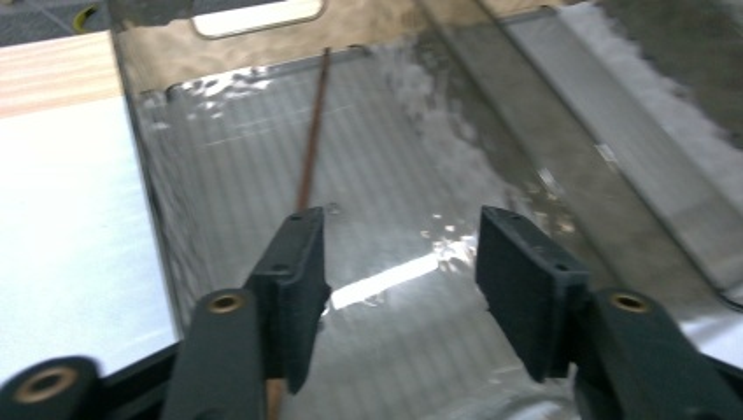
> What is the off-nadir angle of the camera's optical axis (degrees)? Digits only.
28
